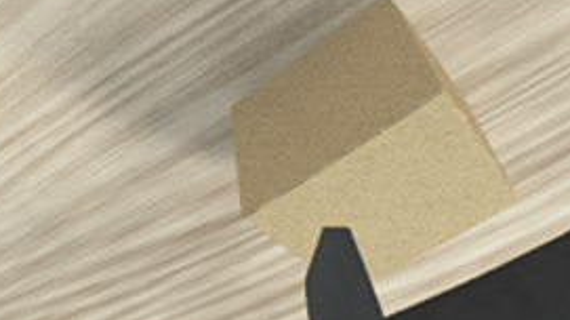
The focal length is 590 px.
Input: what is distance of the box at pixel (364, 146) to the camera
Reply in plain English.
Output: The distance between the lens and the box at pixel (364, 146) is 6.4 in.
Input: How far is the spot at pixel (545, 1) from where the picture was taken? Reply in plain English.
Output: The picture puts the spot at pixel (545, 1) at a depth of 7.9 in.
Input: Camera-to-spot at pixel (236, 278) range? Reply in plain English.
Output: The distance between the camera and the spot at pixel (236, 278) comes out to 11.5 in.
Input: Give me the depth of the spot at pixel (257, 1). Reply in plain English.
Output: The camera is separated from the spot at pixel (257, 1) by 7.4 in.
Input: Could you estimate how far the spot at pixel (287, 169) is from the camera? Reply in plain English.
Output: From where the picture was taken, the spot at pixel (287, 169) is about 6.9 in away.
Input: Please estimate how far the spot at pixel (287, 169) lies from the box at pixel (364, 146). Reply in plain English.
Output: The spot at pixel (287, 169) and the box at pixel (364, 146) are 1.0 in apart.
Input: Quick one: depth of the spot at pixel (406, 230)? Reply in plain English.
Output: In camera coordinates, the spot at pixel (406, 230) has a depth of 7.6 in.
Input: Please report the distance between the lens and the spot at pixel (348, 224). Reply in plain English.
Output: From the lens, the spot at pixel (348, 224) is about 7.3 in away.
